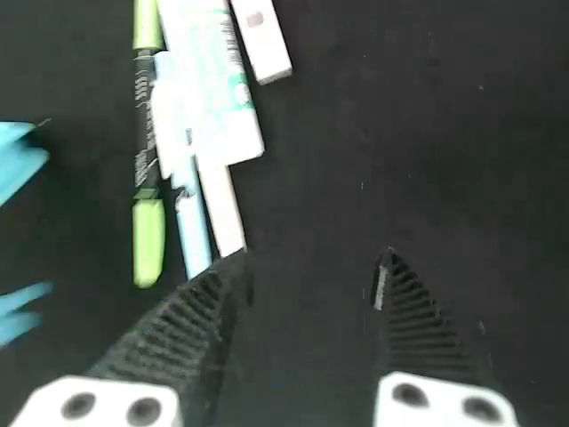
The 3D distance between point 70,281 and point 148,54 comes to 12.9 centimetres.
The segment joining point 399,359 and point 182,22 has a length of 18.2 centimetres.
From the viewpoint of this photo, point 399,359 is 8.4 centimetres away.
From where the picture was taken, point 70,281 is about 22.3 centimetres away.
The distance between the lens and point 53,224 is 21.9 centimetres.
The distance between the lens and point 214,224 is 20.9 centimetres.
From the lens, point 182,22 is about 19.8 centimetres away.
